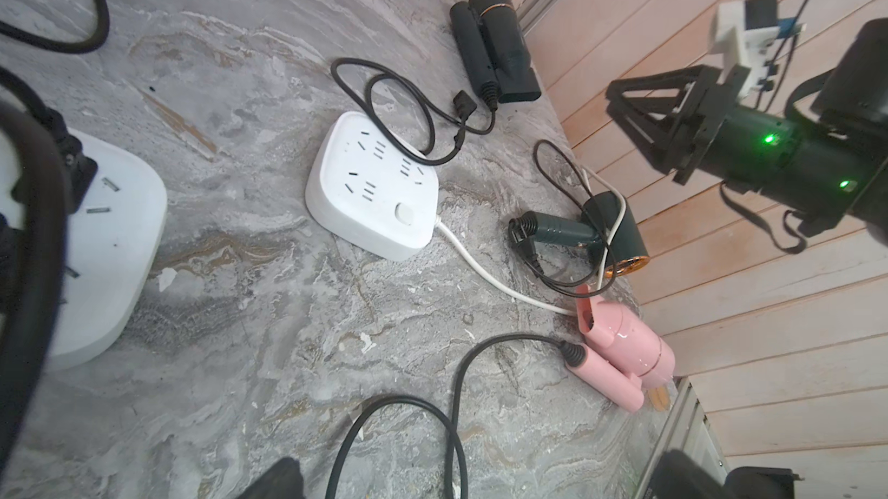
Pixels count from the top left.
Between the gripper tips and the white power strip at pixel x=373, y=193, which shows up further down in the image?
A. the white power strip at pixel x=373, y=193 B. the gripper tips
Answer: B
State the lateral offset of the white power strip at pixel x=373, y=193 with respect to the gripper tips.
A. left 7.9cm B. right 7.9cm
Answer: A
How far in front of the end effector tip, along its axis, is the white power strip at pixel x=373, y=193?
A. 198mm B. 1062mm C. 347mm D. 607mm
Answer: A
